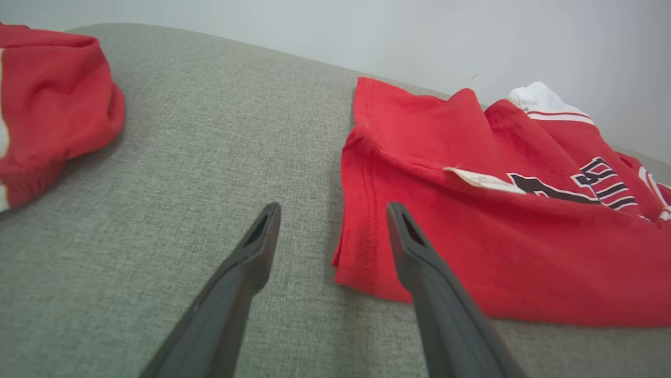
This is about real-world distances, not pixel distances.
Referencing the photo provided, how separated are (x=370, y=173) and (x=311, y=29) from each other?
0.419 m

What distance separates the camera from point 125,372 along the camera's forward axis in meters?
0.089

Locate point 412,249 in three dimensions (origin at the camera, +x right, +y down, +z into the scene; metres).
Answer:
(0.023, 0.018, 0.080)

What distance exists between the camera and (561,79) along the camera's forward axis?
523 millimetres

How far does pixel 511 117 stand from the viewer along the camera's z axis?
26.9cm

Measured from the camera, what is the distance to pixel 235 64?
0.254 metres

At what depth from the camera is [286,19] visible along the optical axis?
1.501ft

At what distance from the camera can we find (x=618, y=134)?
0.597 m

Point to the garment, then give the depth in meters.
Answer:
(527, 257), 0.140 meters

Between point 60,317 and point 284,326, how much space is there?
85mm

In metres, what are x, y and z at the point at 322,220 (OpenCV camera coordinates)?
(-0.008, 0.017, 0.145)

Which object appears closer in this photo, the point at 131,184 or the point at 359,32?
the point at 131,184

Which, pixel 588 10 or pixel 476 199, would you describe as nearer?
pixel 476 199

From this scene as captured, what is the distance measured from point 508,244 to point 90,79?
10.31 inches

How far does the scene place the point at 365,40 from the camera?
48.1 centimetres

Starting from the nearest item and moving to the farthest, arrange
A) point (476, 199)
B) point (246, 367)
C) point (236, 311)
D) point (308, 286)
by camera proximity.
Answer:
point (236, 311)
point (246, 367)
point (308, 286)
point (476, 199)

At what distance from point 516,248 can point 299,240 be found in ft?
0.373

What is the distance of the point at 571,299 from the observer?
0.448ft

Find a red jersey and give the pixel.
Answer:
(46, 105)
